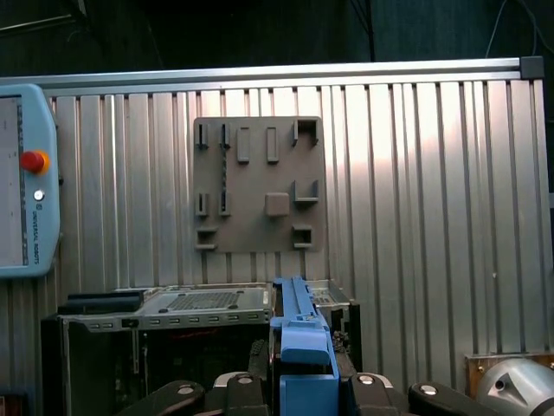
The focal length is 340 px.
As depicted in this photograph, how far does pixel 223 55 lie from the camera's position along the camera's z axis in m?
1.369

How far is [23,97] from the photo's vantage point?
1.684ft

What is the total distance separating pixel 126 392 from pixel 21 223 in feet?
1.001

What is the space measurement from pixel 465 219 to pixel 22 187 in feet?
2.296

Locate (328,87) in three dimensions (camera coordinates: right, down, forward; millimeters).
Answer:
(85, -203, 562)

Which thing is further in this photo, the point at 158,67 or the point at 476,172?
the point at 158,67

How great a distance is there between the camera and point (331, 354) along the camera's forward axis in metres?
0.128

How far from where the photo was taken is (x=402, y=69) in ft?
1.844

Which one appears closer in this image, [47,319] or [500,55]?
[47,319]

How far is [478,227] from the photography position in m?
0.560

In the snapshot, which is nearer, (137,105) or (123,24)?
(137,105)

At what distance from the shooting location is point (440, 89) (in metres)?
0.565

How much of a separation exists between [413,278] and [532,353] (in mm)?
230

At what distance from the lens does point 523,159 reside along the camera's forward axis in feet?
1.849

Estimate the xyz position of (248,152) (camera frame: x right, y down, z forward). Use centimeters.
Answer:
(-4.6, -9.2, 54.0)

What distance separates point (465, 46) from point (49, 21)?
5.110 ft

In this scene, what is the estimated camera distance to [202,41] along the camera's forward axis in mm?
1373

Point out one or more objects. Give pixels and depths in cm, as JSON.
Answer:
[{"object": "table", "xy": [433, 173], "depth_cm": 56.1}, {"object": "case", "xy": [165, 303], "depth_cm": 42.9}, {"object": "grey plate", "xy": [260, 182], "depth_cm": 54.6}, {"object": "pendant", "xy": [26, 191], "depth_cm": 51.1}]
